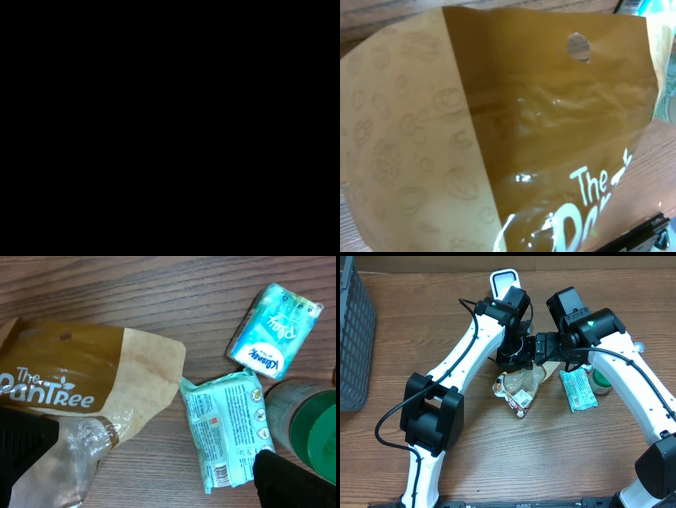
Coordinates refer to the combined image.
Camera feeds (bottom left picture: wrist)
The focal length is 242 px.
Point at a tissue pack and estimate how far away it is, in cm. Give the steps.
Position in the image: (273, 330)
Opposite edges: (252, 369), (294, 293)
Span in the image = √((294 - 252)² + (369 - 293)²) = 87 px
True span ≈ 7.3 cm
Distance = focal length · true span / span in the image = 242 · 7.3 / 87 = 20.3 cm
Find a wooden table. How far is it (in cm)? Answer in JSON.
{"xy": [149, 285], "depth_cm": 24.4}
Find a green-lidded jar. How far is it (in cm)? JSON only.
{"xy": [334, 436], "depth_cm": 16.4}
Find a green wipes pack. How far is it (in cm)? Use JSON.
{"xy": [226, 427], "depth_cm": 22.9}
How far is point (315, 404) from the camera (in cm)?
17.4
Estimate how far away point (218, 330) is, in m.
0.243
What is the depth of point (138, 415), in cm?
16.5
